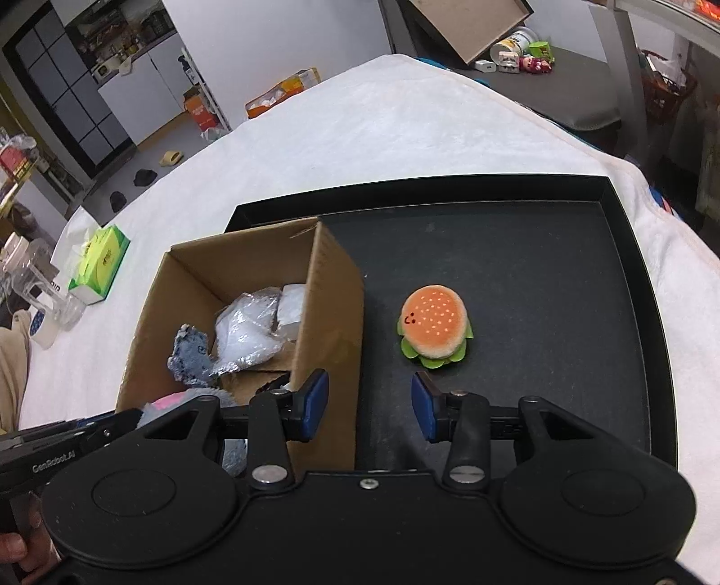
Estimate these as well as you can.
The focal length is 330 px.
**Does point (369,72) lie beyond 30 centimetres of the camera? Reply YES or NO.**
YES

**Estimate how far from the lens point (547,321) is. (in centimetres) A rough figure will do. Don't use digits.**
twenty-four centimetres

**Where along the depth axis is point (276,117), counting from the camera, in centimetres? A rough figure will do. Don't use digits.**
fifty-eight centimetres

**Please compare point (585,187) and point (366,114) and say which is nearer to the camera.**
point (585,187)

**Looking at this photo, what's the depth of point (198,126), in centimetres? A rough figure will do. Don't use digits.**
one hundred eighty-eight centimetres

**From the camera, how far is point (152,139), in centimetres? A rough figure will do. Don't use digits.**
two hundred six centimetres

